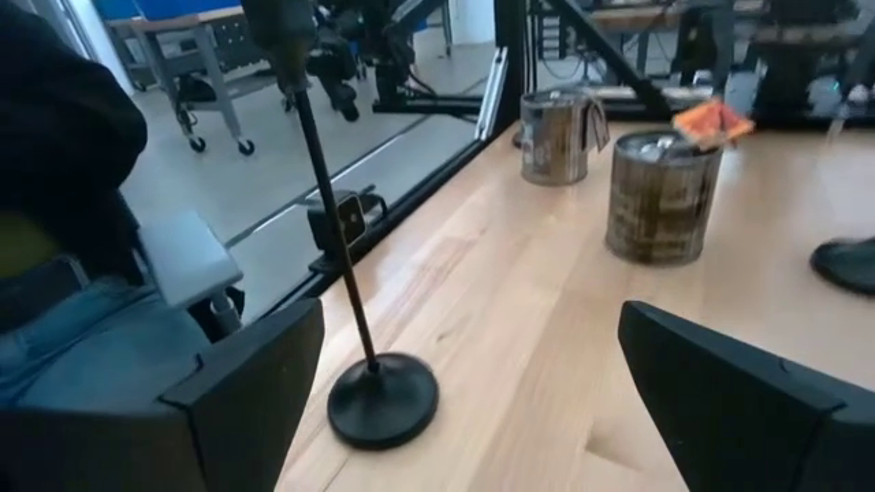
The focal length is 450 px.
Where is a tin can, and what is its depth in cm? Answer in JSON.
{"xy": [663, 171], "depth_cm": 31.4}
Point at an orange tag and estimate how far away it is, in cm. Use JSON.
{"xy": [708, 123], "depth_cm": 33.8}
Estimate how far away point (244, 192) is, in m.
2.793
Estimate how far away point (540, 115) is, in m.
0.468
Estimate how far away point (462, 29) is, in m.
5.424
